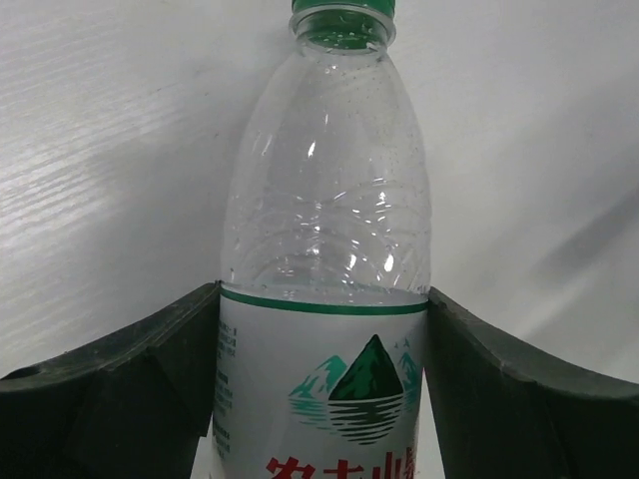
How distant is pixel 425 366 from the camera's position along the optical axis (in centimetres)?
13.5

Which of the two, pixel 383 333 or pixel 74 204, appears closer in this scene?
pixel 383 333

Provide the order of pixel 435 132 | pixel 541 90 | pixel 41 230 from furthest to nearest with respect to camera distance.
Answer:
1. pixel 541 90
2. pixel 435 132
3. pixel 41 230

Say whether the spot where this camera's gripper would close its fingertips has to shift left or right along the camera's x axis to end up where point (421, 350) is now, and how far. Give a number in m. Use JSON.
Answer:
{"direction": "right", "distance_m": 0.028}

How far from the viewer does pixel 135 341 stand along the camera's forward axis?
0.302ft

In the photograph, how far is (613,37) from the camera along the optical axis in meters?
0.259

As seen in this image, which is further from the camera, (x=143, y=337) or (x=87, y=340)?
(x=87, y=340)

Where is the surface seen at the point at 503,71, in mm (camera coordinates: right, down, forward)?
(101, -92, 232)

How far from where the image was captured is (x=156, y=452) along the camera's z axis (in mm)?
93

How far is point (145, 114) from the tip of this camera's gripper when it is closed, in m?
0.100

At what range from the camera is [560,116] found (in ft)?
0.825

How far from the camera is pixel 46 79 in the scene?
0.160 metres

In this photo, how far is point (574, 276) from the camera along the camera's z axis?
0.272 m

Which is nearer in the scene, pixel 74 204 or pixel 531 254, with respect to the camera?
pixel 74 204

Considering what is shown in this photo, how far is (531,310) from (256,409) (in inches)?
8.33

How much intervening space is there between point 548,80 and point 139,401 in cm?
26.2

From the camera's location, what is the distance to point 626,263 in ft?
0.953

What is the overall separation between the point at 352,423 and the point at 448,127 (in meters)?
0.168

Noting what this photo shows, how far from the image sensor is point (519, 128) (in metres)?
0.241

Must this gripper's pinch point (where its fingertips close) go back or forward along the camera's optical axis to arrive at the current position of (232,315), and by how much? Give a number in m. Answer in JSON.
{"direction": "back", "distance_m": 0.030}

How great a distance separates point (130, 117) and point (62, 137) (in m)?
0.025

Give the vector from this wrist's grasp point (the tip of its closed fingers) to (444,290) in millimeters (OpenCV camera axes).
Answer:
(68, 10, 87)

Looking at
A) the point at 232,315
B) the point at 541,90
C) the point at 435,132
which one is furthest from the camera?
the point at 541,90

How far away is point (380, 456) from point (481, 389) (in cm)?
4.1

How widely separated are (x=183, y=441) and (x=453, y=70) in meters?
0.206

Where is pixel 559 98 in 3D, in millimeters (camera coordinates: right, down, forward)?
(142, -83, 249)

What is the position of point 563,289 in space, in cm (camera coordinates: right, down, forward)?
(15.7, 3.2, 27.0)
